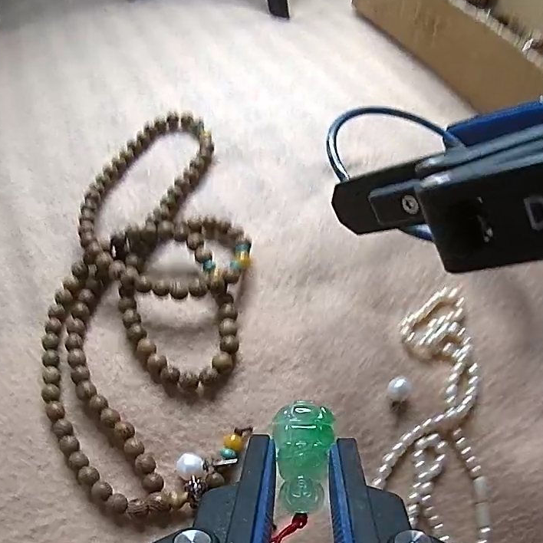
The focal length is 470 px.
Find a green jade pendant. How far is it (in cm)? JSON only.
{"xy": [303, 427], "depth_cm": 12.2}
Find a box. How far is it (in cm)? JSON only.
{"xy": [498, 28], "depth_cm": 19.5}
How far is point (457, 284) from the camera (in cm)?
19.4
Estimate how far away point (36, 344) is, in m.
0.157
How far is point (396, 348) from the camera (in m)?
0.177
